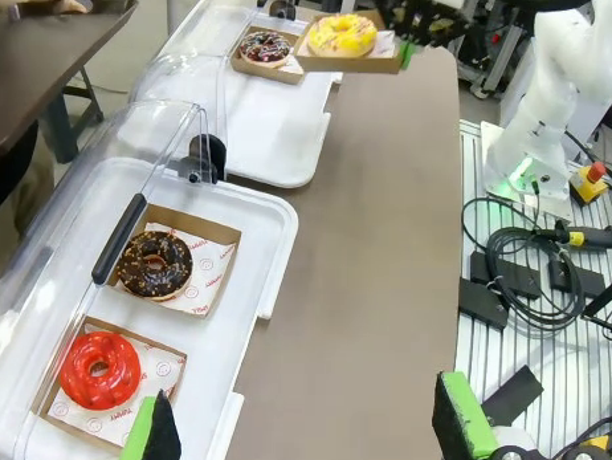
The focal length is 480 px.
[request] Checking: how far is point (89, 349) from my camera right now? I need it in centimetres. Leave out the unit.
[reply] 47.9
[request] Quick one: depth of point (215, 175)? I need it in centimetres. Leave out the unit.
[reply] 64.6
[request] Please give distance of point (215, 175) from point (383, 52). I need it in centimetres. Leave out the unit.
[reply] 27.7
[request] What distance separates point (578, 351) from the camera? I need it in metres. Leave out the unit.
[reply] 0.803
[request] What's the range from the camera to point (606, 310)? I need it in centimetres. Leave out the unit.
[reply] 85.8
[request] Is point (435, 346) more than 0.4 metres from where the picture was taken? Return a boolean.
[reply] True
